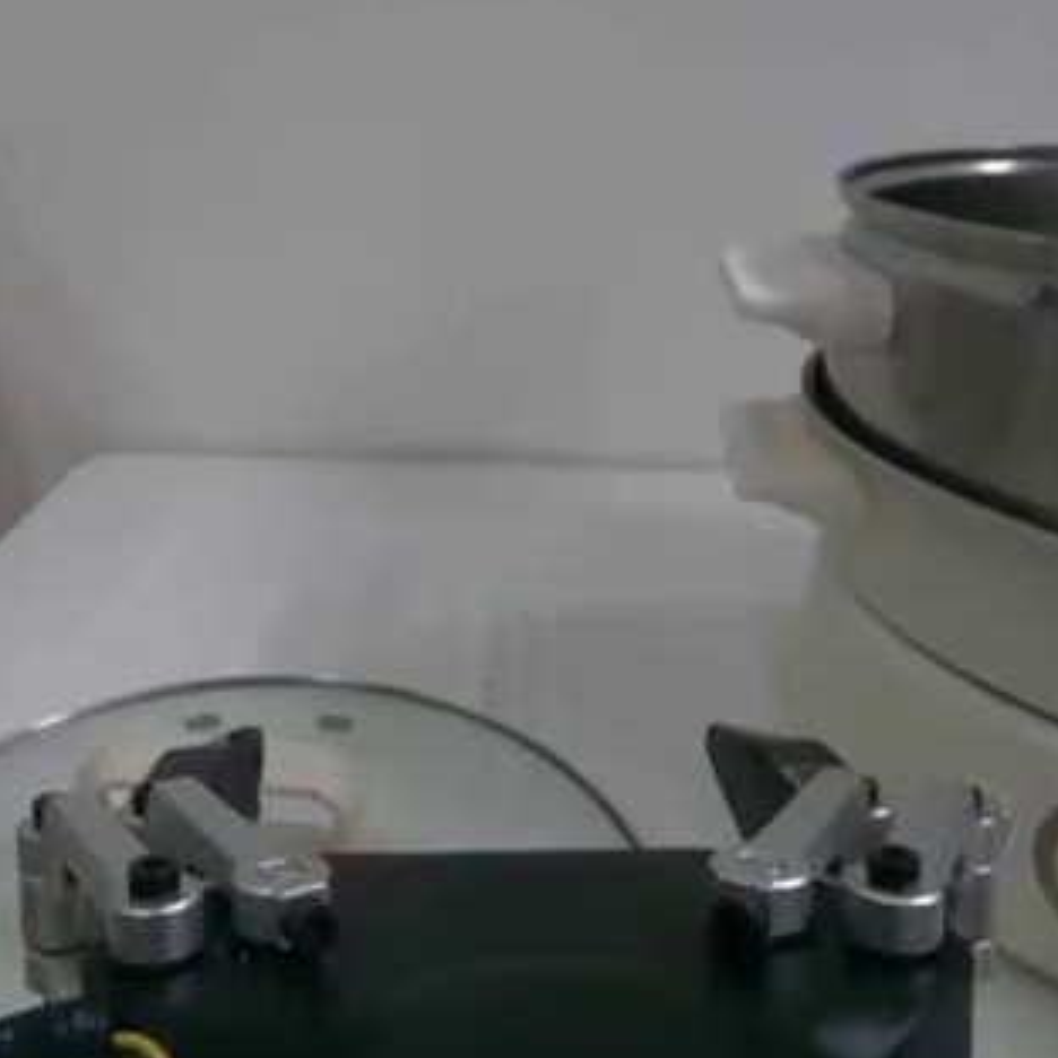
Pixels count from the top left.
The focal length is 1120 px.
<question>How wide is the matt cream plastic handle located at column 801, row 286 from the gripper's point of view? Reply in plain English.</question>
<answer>It measures about 0.046 m.</answer>
